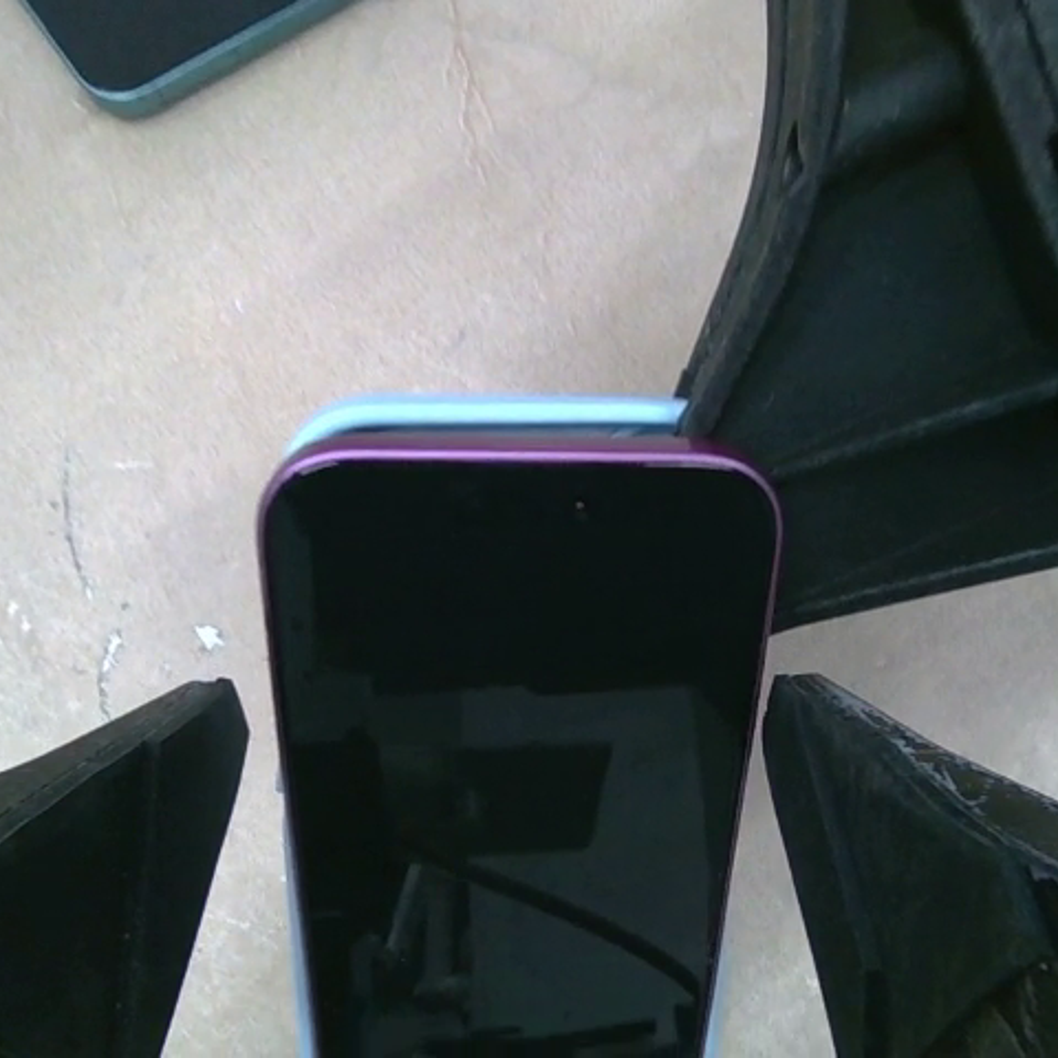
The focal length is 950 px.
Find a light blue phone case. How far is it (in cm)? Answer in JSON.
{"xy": [629, 417], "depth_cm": 13.9}
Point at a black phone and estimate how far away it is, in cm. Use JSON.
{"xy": [148, 49], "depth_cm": 23.6}
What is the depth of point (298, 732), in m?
0.136
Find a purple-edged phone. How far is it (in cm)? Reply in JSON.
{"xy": [519, 583], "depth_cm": 12.9}
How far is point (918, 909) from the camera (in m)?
0.092
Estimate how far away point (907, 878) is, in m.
0.095
